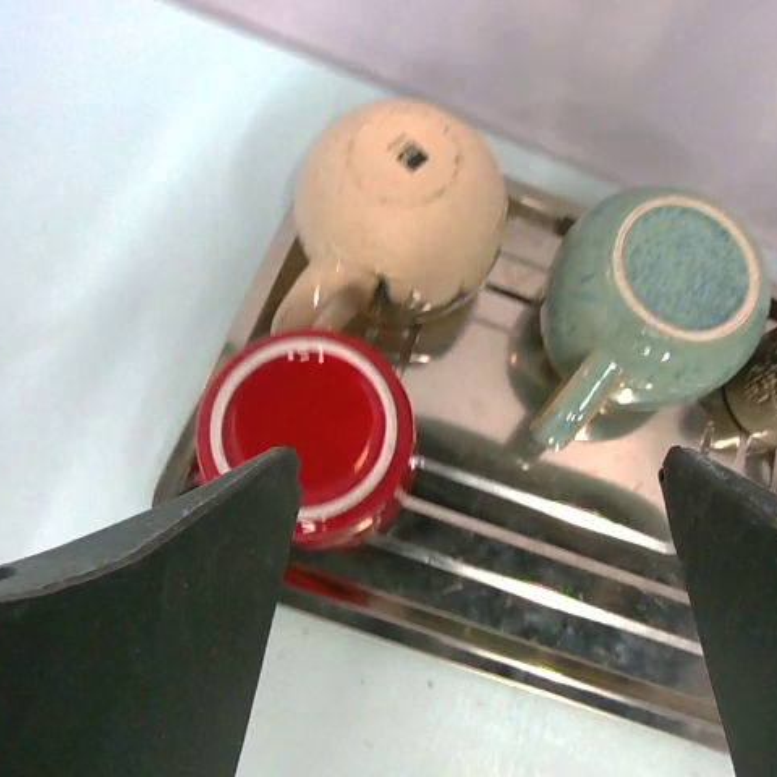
(1) Which horizontal direction in the image must a gripper holding the cream mug at (x=400, y=198) go to deliver it to the teal mug at (x=656, y=308), left or right? Return JSON.
Solution: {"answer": "right"}
(2) If every pixel's x is replaced by image width minus x, does the teal mug at (x=656, y=308) then sit to the left or right of the red mug at (x=313, y=392)? Return JSON.
Solution: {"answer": "left"}
